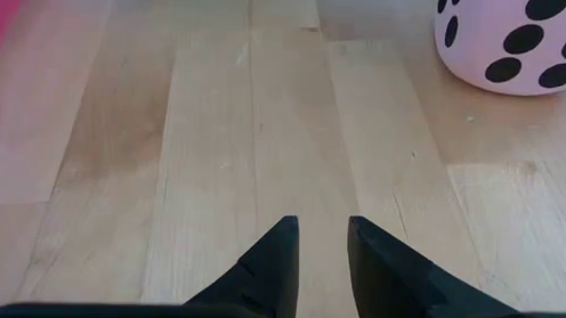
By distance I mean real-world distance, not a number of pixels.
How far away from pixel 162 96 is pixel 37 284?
0.106 metres

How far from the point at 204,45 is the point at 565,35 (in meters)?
0.187

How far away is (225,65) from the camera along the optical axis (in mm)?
215

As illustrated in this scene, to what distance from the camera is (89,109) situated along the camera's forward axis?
7.69 inches

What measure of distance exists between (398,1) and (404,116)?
4.21 inches

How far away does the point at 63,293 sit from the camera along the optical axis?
0.141m

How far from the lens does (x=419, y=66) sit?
218 mm

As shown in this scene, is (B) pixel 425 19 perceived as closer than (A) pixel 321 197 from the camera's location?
No

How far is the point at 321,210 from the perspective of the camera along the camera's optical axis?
16.2 centimetres

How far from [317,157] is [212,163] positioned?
0.165 feet

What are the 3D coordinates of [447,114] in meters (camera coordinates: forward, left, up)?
(0.197, -0.088, 0.024)

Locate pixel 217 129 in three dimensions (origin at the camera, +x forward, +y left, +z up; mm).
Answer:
(188, 33, 15)

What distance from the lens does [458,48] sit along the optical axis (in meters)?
0.199

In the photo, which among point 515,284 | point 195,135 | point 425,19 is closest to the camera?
point 515,284

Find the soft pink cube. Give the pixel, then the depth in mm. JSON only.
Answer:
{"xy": [527, 18], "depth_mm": 169}

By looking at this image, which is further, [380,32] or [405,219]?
[380,32]

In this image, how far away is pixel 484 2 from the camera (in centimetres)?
17.5

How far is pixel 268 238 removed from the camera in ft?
0.286
